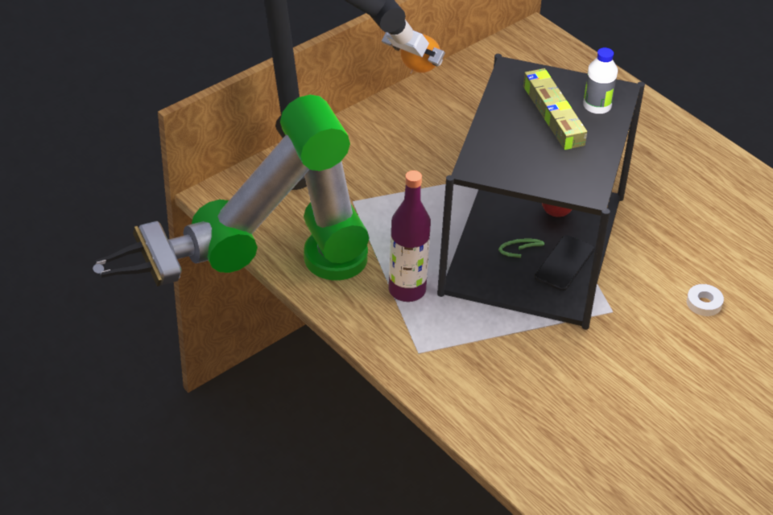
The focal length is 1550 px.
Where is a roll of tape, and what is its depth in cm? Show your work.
Location: (702, 306)
Edges: (688, 296), (722, 303)
Size in the image = √((722 - 688)² + (303 - 296)²) = 35 px
True size ≈ 6.8 cm
Depth = focal length × true size / size in the image = 1550 × 6.8 / 35 = 301.1 cm
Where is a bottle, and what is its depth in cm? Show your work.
Location: (601, 83)
Edges: (595, 113), (606, 48)
Size in the image = √((606 - 595)² + (113 - 48)²) = 66 px
True size ≈ 13.3 cm
Depth = focal length × true size / size in the image = 1550 × 13.3 / 66 = 312.3 cm
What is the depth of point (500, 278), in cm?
312.2
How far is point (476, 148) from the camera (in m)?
2.951
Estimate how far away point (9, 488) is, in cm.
351.6
